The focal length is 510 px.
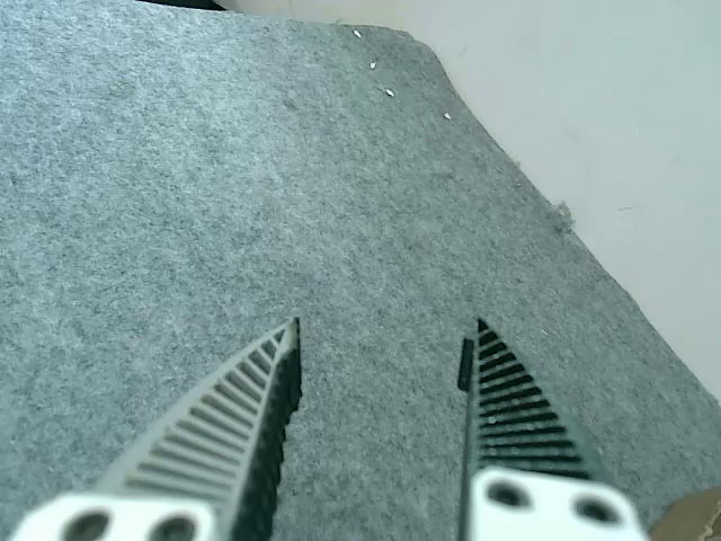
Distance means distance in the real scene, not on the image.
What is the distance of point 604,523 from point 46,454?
0.20 meters

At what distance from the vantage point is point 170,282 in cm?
26.5

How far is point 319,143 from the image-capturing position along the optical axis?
0.39 m

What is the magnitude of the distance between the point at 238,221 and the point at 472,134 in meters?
0.30

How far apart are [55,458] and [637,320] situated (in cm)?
43.5

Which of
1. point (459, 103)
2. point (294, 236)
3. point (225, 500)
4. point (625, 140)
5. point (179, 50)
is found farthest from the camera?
point (459, 103)

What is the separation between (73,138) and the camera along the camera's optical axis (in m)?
0.29

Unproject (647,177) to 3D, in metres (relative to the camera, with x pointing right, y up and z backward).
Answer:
(0.246, 0.082, -0.435)

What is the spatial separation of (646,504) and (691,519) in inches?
1.00

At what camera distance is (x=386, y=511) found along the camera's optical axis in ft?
0.80

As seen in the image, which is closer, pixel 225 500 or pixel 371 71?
pixel 225 500

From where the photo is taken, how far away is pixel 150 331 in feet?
0.80

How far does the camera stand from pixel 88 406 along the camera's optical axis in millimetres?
213

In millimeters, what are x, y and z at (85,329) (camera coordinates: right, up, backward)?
(-124, -25, -231)

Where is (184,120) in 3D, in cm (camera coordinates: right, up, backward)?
(-11.6, 10.3, -34.0)

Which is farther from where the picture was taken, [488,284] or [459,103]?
[459,103]

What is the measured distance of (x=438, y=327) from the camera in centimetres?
33.2

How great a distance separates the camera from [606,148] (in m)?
0.45

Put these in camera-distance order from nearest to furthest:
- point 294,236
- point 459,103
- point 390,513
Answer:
point 390,513
point 294,236
point 459,103

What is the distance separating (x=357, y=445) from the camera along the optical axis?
257mm

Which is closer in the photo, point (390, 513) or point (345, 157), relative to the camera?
point (390, 513)

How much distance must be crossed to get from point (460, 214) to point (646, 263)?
175 millimetres

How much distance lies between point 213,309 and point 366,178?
17.6 centimetres
